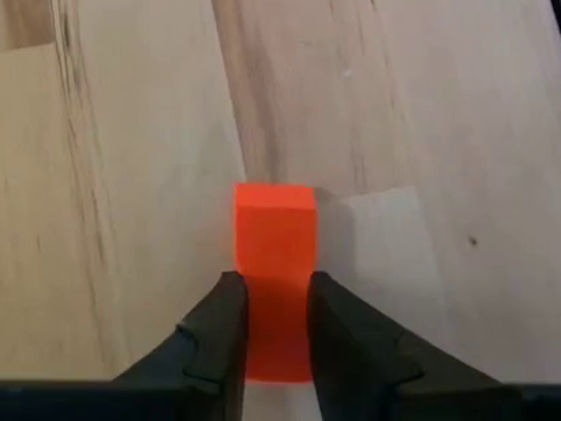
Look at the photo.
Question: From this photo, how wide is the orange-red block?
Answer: 0.014 metres

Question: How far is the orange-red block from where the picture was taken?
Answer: 0.092 metres

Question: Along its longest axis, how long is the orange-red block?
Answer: 0.041 metres

